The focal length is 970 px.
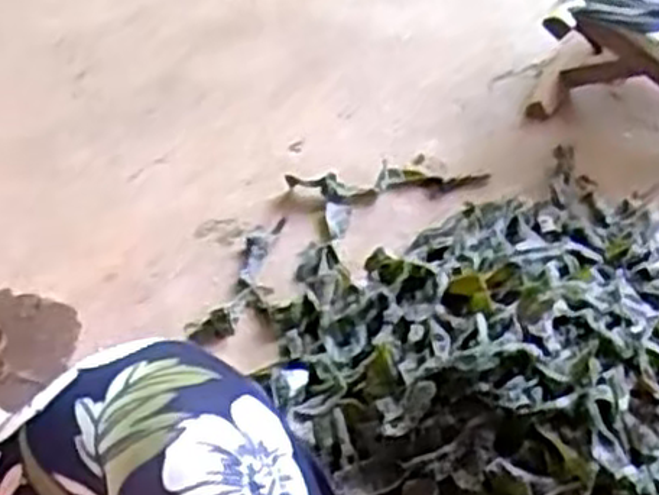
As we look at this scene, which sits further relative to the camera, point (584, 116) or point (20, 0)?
point (20, 0)

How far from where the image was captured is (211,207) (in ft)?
3.25

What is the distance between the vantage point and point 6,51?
1.13 meters

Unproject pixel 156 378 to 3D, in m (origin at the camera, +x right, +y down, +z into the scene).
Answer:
(-0.052, 0.039, 0.292)

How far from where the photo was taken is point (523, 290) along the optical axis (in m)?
0.74

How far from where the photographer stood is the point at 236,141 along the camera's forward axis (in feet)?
3.49

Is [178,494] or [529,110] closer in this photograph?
[178,494]

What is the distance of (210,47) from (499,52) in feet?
1.16

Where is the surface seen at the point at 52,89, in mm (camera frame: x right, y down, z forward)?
(-335, -191, 1163)

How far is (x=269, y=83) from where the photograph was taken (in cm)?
115.5

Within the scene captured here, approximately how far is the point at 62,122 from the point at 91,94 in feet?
0.17

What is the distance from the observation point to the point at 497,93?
1.11 meters

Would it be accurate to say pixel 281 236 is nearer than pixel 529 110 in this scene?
Yes

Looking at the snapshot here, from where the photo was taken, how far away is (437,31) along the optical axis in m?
1.22

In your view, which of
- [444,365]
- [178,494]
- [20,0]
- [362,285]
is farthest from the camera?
[20,0]

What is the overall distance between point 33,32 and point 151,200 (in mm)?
330

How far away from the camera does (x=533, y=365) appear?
2.226 ft

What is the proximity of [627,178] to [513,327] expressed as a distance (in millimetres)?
341

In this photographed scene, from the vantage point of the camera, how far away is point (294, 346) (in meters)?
0.85

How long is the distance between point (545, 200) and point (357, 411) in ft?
1.08

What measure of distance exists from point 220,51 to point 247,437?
958 mm

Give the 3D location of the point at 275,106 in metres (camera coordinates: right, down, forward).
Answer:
(-0.063, -0.165, 1.126)

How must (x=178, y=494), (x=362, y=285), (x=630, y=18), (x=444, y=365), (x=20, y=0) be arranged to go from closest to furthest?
(x=178, y=494)
(x=444, y=365)
(x=362, y=285)
(x=630, y=18)
(x=20, y=0)
